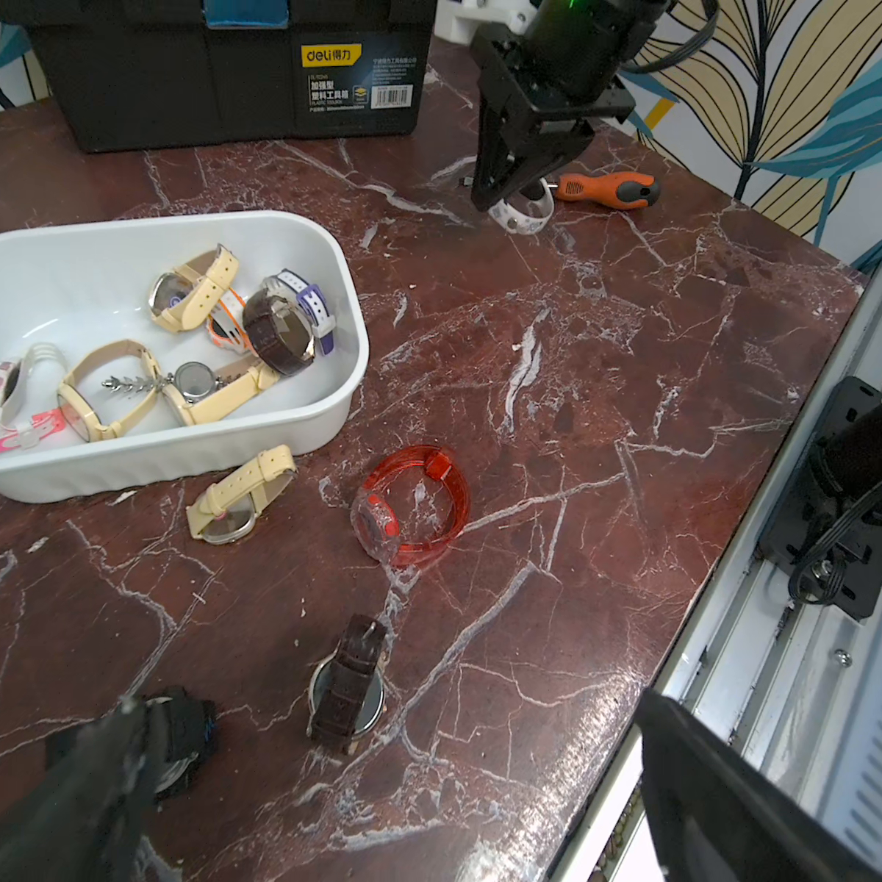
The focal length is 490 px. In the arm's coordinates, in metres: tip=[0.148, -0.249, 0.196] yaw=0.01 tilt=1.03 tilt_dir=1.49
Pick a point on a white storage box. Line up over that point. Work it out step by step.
White storage box: at (121, 468)
Going straight down, the gripper lands at: (348, 748)
Error right in the image ≈ -0.135 m
Error up in the image ≈ 0.127 m
Image right, in the arm's axes = (cos(yaw), sin(yaw)) = (cos(0.01), sin(0.01)) = (1.000, 0.010)
Image up, in the arm's axes = (-sin(yaw), cos(yaw)) = (-0.010, 1.000)
Move = error right × image right + error up × image up = -0.135 × (1.000, 0.010) + 0.127 × (-0.010, 1.000) = (-0.136, 0.126) m
New position = tip + move = (0.148, -0.249) + (-0.136, 0.126) = (0.012, -0.123) m
Distance to move = √((-0.136)² + 0.126²) = 0.185 m
Lined up before the move (within 0.02 m)? 0.185 ≥ 0.02, so no
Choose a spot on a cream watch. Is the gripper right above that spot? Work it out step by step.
Cream watch: at (239, 497)
Going straight down, the gripper lands at: (348, 748)
Error right in the image ≈ -0.068 m
Error up in the image ≈ 0.114 m
Image right, in the arm's axes = (cos(yaw), sin(yaw)) = (cos(0.01), sin(0.01)) = (1.000, 0.010)
Image up, in the arm's axes = (-sin(yaw), cos(yaw)) = (-0.010, 1.000)
Move = error right × image right + error up × image up = -0.068 × (1.000, 0.010) + 0.114 × (-0.010, 1.000) = (-0.069, 0.113) m
New position = tip + move = (0.148, -0.249) + (-0.069, 0.113) = (0.079, -0.136) m
Distance to move = √((-0.069)² + 0.113²) = 0.132 m
Lined up (within 0.02 m)? 0.132 ≥ 0.02, so no
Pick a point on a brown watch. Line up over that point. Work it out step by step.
Brown watch: at (349, 681)
Going straight down, the gripper lands at: (348, 748)
Error right in the image ≈ -0.003 m
Error up in the image ≈ 0.022 m
Image right, in the arm's axes = (cos(yaw), sin(yaw)) = (cos(0.01), sin(0.01)) = (1.000, 0.010)
Image up, in the arm's axes = (-sin(yaw), cos(yaw)) = (-0.010, 1.000)
Move = error right × image right + error up × image up = -0.003 × (1.000, 0.010) + 0.022 × (-0.010, 1.000) = (-0.003, 0.022) m
New position = tip + move = (0.148, -0.249) + (-0.003, 0.022) = (0.145, -0.227) m
Distance to move = √((-0.003)² + 0.022²) = 0.022 m
Lined up before the move (within 0.02 m)? 0.022 ≥ 0.02, so no
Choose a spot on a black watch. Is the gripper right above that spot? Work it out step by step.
Black watch: at (184, 733)
Going straight down, the gripper lands at: (348, 748)
Error right in the image ≈ -0.072 m
Error up in the image ≈ 0.005 m
Image right, in the arm's axes = (cos(yaw), sin(yaw)) = (cos(0.01), sin(0.01)) = (1.000, 0.010)
Image up, in the arm's axes = (-sin(yaw), cos(yaw)) = (-0.010, 1.000)
Move = error right × image right + error up × image up = -0.072 × (1.000, 0.010) + 0.005 × (-0.010, 1.000) = (-0.072, 0.004) m
New position = tip + move = (0.148, -0.249) + (-0.072, 0.004) = (0.076, -0.245) m
Distance to move = √((-0.072)² + 0.004²) = 0.072 m
Lined up (within 0.02 m)? 0.072 ≥ 0.02, so no
